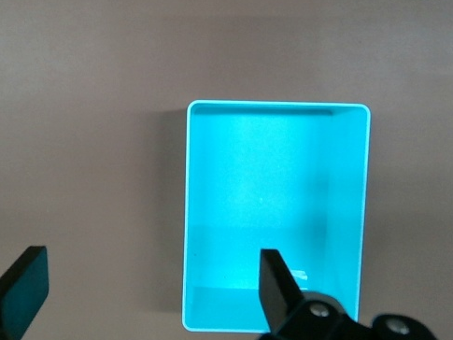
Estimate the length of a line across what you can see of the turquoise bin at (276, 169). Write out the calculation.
Real span ≈ 26.2 cm
Opposite edges: (186, 215), (364, 219)
Span in pixels = √((364 − 186)² + (219 − 215)²) = 178 px
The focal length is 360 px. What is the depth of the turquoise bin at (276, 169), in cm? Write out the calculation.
Depth = focal length × real span ÷ span in pixels = 360 × 26.2 ÷ 178 = 53.0 cm
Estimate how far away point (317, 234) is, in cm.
58.4
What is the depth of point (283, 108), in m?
0.571
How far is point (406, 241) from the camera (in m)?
0.582
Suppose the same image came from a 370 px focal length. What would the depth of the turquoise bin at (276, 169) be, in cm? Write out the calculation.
Depth = focal length × real span ÷ span in pixels = 370 × 26.2 ÷ 178 = 54.5 cm
